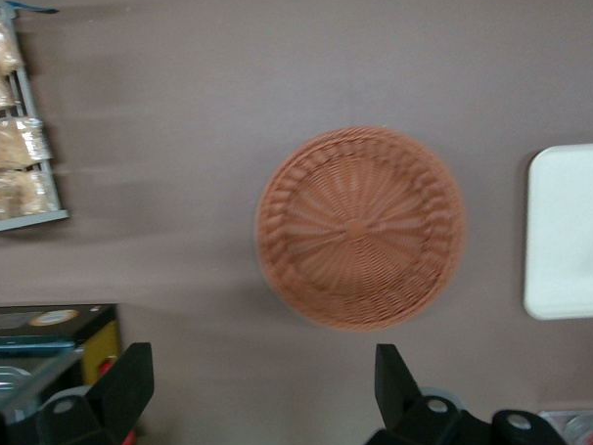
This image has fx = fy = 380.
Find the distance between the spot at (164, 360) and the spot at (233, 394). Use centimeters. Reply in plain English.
Somewhere around 13.0 centimetres.
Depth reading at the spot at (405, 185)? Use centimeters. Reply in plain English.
The camera is 56.2 centimetres from the spot at (405, 185).
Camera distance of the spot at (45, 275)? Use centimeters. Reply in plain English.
Looks like 61.5 centimetres.
